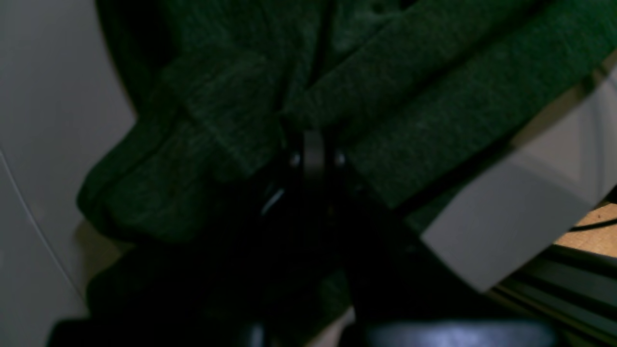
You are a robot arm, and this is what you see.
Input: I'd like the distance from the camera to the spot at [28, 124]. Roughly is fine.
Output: 5in
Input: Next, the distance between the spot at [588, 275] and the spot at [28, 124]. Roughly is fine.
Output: 14in
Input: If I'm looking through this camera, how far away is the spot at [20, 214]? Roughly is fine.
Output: 5in
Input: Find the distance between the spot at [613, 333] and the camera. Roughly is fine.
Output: 6in
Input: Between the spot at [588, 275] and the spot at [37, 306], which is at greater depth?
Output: the spot at [588, 275]
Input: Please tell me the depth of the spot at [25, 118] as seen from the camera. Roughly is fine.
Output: 5in
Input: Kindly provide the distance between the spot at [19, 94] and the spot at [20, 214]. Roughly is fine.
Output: 2in
